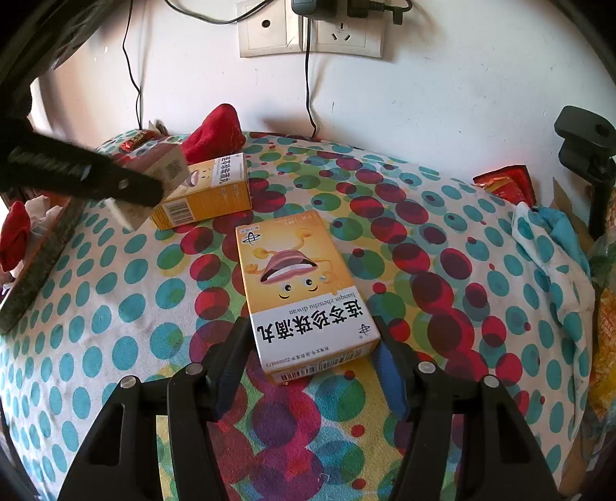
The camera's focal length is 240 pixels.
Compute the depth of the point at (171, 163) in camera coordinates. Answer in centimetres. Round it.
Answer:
I'd estimate 13 centimetres.
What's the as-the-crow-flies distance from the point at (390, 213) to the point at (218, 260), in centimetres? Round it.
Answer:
I'd say 14 centimetres.
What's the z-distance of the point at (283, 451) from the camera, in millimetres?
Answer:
Maybe 84 millimetres.
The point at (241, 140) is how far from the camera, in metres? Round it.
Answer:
Looks like 0.25 metres.
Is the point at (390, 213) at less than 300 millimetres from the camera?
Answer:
Yes.
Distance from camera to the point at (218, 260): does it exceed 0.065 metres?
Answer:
Yes.
